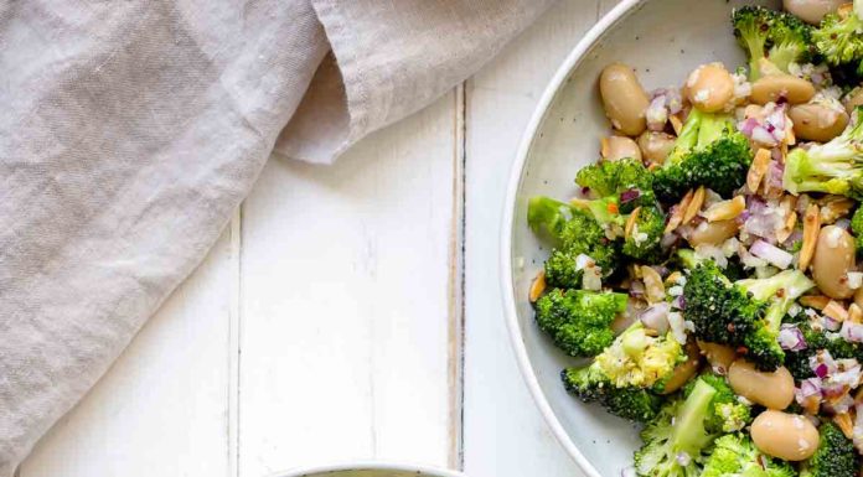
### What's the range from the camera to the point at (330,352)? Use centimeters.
about 65.7 centimeters

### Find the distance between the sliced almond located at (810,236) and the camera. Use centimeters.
about 60.3 centimeters

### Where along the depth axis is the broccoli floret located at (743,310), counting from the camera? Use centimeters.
about 59.1 centimeters

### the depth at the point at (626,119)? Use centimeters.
about 62.5 centimeters

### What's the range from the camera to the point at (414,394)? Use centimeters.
about 65.8 centimeters

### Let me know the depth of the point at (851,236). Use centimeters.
about 60.0 centimeters

